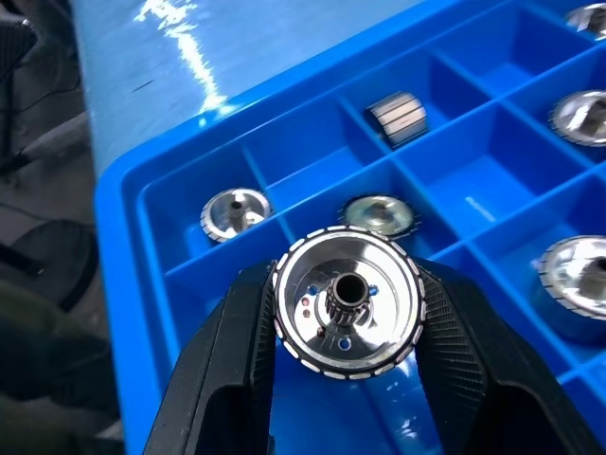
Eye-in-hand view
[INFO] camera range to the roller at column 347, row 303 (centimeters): 8.1
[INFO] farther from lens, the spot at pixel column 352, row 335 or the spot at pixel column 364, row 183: spot at pixel column 364, row 183
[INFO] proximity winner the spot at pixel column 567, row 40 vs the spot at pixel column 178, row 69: spot at pixel column 567, row 40
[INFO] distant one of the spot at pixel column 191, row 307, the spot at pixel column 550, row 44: spot at pixel column 550, row 44
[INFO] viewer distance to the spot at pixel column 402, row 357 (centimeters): 7.9
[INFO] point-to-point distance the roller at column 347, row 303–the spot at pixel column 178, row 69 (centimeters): 26.8
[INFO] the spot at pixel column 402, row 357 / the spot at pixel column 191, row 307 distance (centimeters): 10.2
